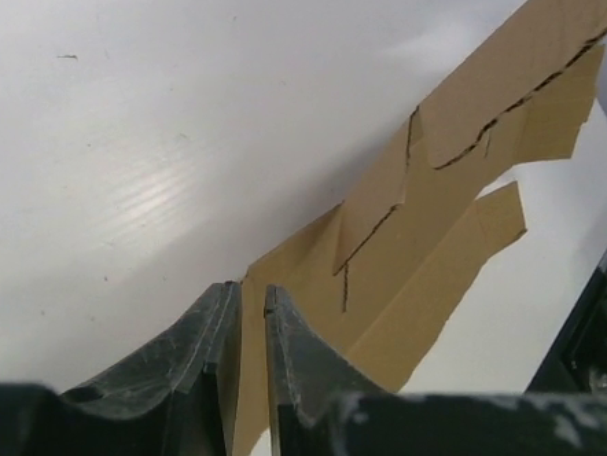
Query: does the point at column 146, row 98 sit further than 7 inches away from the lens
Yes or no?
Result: yes
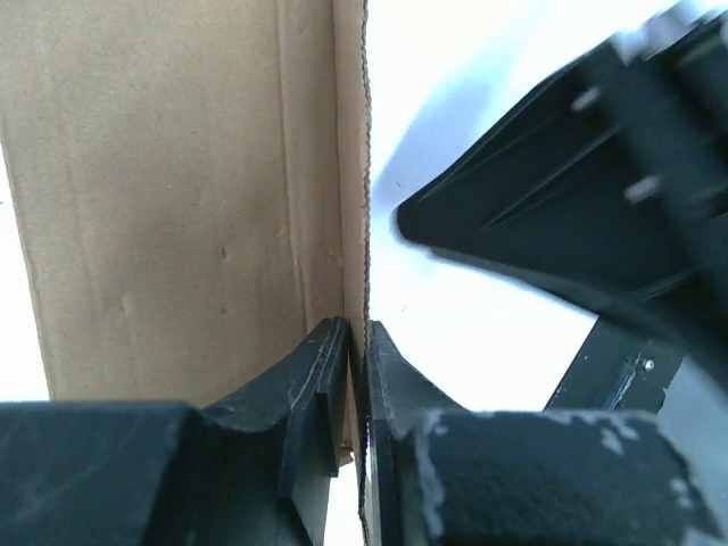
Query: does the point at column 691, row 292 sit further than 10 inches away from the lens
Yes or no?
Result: no
